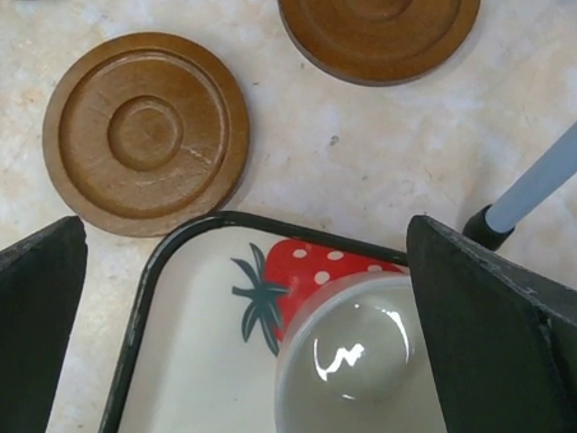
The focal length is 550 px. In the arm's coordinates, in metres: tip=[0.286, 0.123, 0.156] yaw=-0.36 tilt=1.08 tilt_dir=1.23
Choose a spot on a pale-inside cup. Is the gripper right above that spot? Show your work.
Pale-inside cup: at (351, 354)
Where the gripper would land: (257, 249)
Offset right in the picture ≈ 0.047 m
Offset up in the picture ≈ -0.052 m
Picture right, in the arm's axes = (cos(yaw), sin(yaw)) = (cos(-0.36), sin(-0.36)) = (0.936, -0.352)
Picture up, in the arm's axes = (-sin(yaw), cos(yaw)) = (0.352, 0.936)
Move = offset right × picture right + offset up × picture up = 0.047 × (0.936, -0.352) + (-0.052) × (0.352, 0.936) = (0.026, -0.065) m
New position = tip + move = (0.286, 0.123) + (0.026, -0.065) = (0.312, 0.058) m
Length of the move = √(0.026² + (-0.065)²) = 0.070 m
Lined up (within 0.02 m)? 0.070 ≥ 0.02, so no
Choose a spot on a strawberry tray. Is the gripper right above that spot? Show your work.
Strawberry tray: at (151, 303)
Where the gripper would land: (257, 249)
Offset right in the picture ≈ -0.053 m
Offset up in the picture ≈ -0.026 m
Picture right, in the arm's axes = (cos(yaw), sin(yaw)) = (cos(-0.36), sin(-0.36)) = (0.936, -0.352)
Picture up, in the arm's axes = (-sin(yaw), cos(yaw)) = (0.352, 0.936)
Move = offset right × picture right + offset up × picture up = -0.053 × (0.936, -0.352) + (-0.026) × (0.352, 0.936) = (-0.059, -0.006) m
New position = tip + move = (0.286, 0.123) + (-0.059, -0.006) = (0.227, 0.117) m
Length of the move = √((-0.059)² + (-0.006)²) = 0.059 m
Lined up (within 0.02 m)? 0.059 ≥ 0.02, so no
